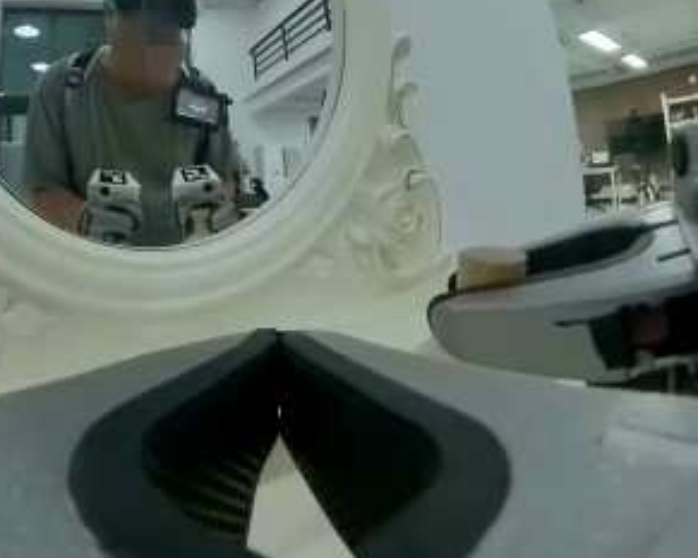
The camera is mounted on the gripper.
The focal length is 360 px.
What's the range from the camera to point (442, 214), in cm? Around 51.4 cm.
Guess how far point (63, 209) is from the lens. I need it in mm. Somewhere near 247 mm.
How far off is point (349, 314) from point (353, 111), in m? The distance is about 0.228 m.
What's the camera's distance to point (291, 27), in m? Roughly 0.351 m.
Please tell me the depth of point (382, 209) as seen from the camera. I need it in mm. About 416 mm from the camera.
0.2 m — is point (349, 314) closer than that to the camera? No.
